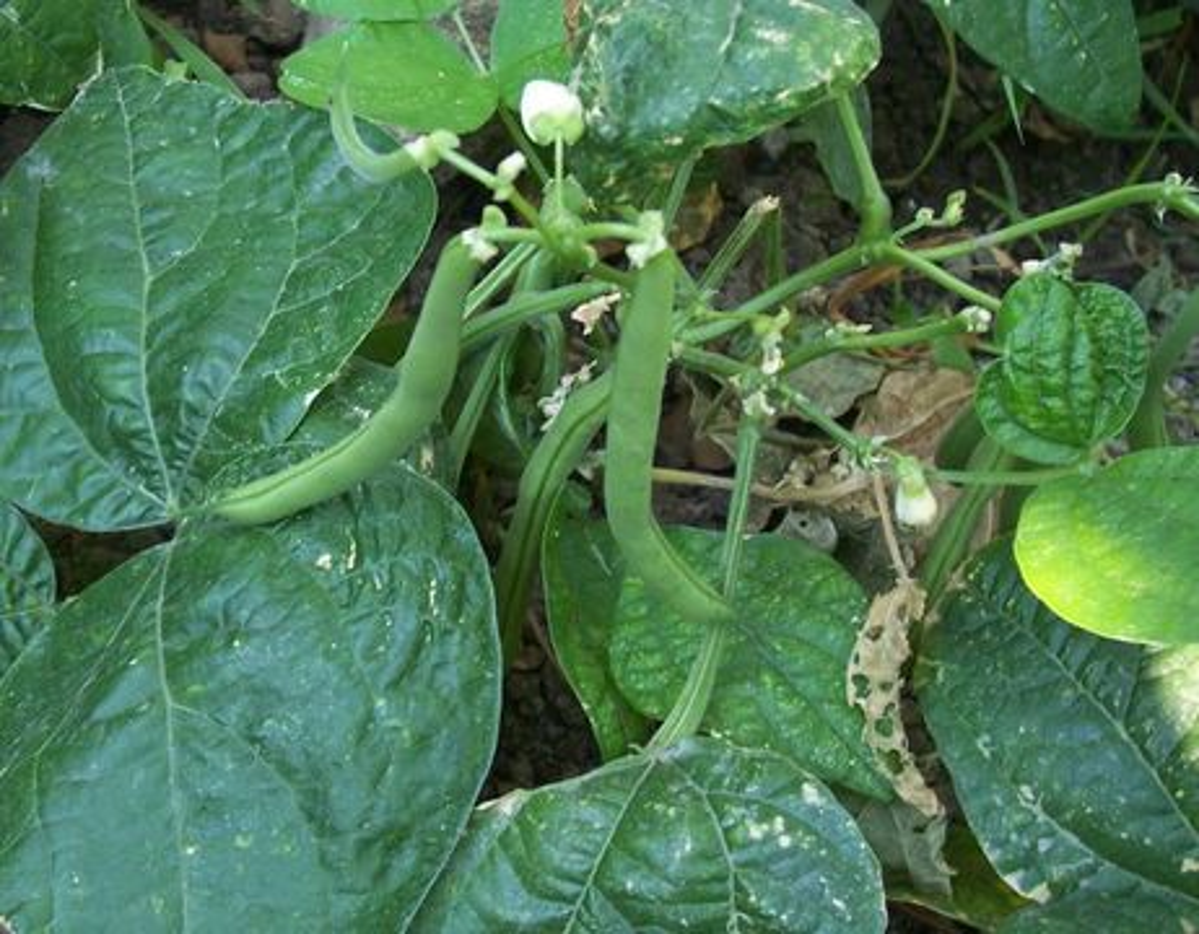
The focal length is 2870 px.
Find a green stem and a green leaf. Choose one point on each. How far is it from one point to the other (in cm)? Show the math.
Green stem: at (717, 631), depth: about 85.0 cm
Green leaf: at (761, 657), depth: about 87.3 cm
Difference in the image plane: about 1.7 cm
Depth difference = 87.3 - 85.0 = 2.3 cm
Total distance = sqrt(difference in the image plane^2 + depth difference^2) = sqrt(1.7^2 + 2.3^2) = 2.9 cm
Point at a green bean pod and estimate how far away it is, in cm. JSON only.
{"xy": [639, 447], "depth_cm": 74.0}
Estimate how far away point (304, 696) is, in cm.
80.8
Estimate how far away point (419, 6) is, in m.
0.867
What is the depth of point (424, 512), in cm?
83.0
